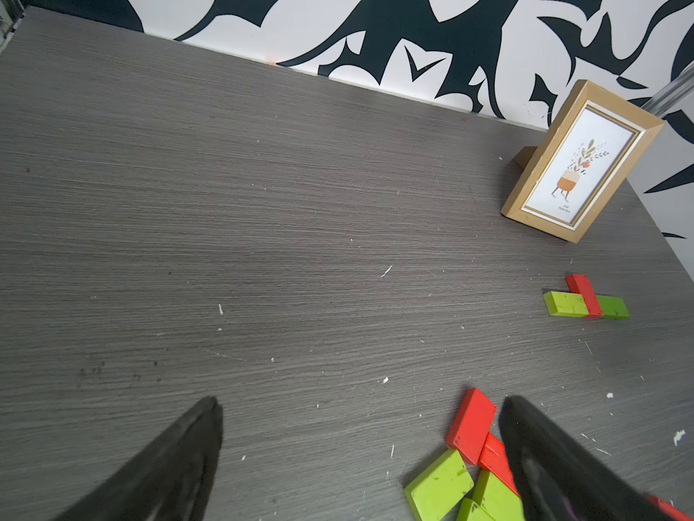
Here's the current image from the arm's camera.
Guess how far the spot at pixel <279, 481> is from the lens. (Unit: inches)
10
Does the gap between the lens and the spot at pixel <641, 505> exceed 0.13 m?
No.
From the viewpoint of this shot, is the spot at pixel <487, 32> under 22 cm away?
No.
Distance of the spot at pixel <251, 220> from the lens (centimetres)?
34
